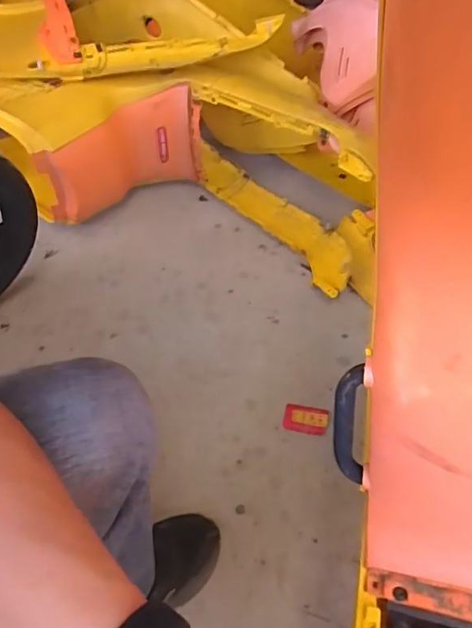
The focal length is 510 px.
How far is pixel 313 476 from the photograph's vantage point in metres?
0.815

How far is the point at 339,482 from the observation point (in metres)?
0.811

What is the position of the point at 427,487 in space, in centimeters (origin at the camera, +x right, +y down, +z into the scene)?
(16.9, 15.3, 45.5)

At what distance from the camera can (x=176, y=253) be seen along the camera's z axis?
1.082m

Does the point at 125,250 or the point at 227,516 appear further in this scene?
the point at 125,250

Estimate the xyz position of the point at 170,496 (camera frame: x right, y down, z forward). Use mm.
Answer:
(-98, 276, 779)

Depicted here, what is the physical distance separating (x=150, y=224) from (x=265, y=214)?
262 millimetres

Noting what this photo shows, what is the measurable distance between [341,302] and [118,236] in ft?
1.646

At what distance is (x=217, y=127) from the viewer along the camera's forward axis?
1260 millimetres

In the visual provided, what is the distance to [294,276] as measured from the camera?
3.478ft

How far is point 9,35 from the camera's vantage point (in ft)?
4.030

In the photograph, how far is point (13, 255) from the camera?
0.942m

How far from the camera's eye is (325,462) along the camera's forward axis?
0.827 m

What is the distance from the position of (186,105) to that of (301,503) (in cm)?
80.1

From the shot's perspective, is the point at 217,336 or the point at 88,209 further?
the point at 88,209

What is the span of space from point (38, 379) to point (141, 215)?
86.3cm

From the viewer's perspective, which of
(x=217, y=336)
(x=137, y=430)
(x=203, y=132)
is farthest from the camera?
(x=203, y=132)

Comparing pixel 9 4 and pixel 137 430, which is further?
pixel 9 4

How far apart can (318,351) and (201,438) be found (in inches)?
10.53

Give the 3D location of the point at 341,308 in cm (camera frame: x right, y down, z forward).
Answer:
(20.5, -1.0, 99.6)

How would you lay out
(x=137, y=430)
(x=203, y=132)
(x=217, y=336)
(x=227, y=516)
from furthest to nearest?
1. (x=203, y=132)
2. (x=217, y=336)
3. (x=227, y=516)
4. (x=137, y=430)

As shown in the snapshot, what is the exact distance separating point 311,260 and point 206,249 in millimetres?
225

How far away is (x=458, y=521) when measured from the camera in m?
0.460
